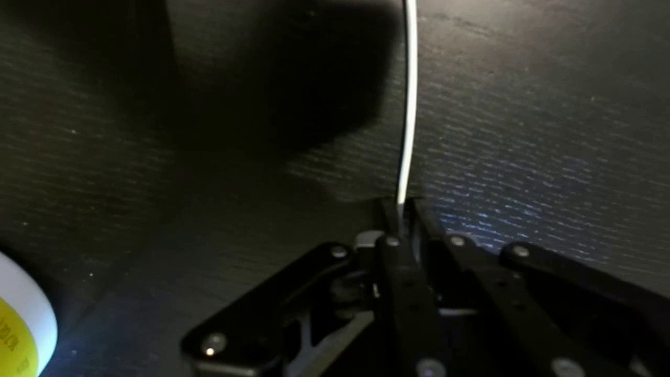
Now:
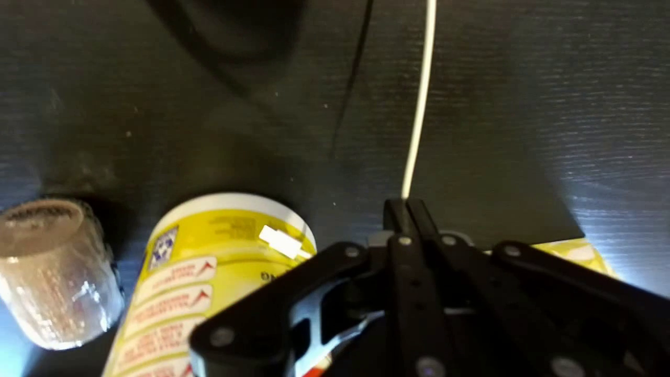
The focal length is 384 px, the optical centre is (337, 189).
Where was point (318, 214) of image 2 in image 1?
[68, 285]
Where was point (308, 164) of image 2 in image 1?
[50, 209]
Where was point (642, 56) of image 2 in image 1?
[511, 186]
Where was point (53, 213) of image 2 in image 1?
out of view
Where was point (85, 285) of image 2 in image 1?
out of view
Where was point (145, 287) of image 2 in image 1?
out of view
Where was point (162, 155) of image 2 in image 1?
out of view
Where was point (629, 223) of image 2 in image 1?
out of view
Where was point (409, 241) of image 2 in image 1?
on the gripper
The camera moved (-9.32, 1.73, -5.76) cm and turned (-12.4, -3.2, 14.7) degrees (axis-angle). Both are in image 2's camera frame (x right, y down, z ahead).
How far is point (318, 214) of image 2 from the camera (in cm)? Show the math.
Match in image 1: (68, 285)
Lens distortion: small
Without the rotation = (68, 285) rotated by (12.4, 3.2, -14.7) degrees = (130, 256)
Parallax in x = 130 − 318 = -188 px
Pixels from centre = 130 − 337 = -207 px
Depth = (focal length × move right − pixels from centre × move ahead) / parallax = (384 × (-9.32) − (-207) × (-5.76)) / (-188) = (-3578.88 − 1192.32) / (-188) = -4771.2 / (-188) = 25.4 cm
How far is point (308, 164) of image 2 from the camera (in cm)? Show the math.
Match in image 1: (50, 209)
Lens distortion: small
Without the rotation = (50, 209) rotated by (12.4, 3.2, -14.7) degrees = (87, 194)
Parallax in x = 87 − 308 = -221 px
Pixels from centre = 87 − 337 = -250 px
Depth = (focal length × move right − pixels from centre × move ahead) / parallax = (384 × (-9.32) − (-250) × (-5.76)) / (-221) = (-3578.88 − 1440) / (-221) = -5018.88 / (-221) = 22.7 cm
